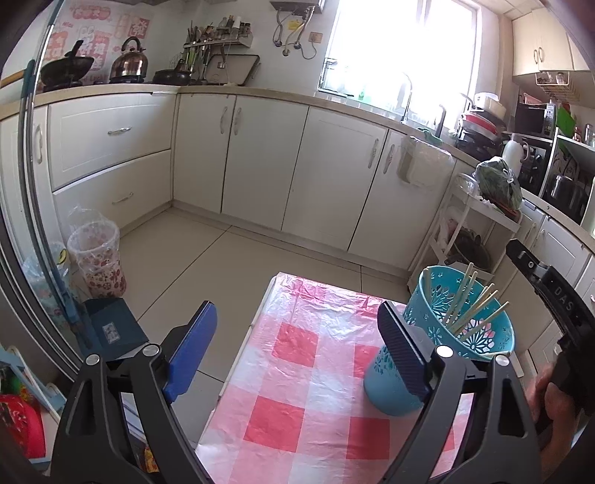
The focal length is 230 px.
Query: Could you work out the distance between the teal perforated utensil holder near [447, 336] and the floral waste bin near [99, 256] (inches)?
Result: 34.1in
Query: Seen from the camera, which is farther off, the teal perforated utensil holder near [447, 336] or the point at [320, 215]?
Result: the point at [320, 215]
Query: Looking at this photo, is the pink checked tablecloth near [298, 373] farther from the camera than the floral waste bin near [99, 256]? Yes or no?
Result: no
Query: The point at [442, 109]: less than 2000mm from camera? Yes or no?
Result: yes
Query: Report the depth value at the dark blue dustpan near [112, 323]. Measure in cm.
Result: 57.4cm
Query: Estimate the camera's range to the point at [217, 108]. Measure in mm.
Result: 972mm
